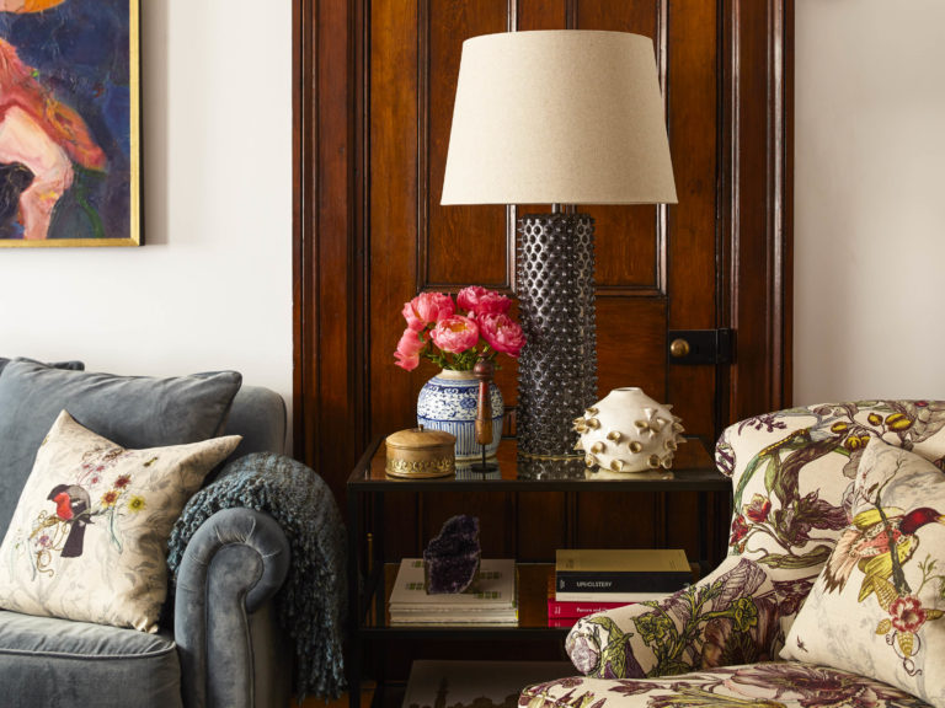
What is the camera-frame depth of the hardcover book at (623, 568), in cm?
220.1
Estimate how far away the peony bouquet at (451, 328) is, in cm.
224.0
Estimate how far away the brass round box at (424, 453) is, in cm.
212.5
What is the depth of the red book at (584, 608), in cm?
219.3
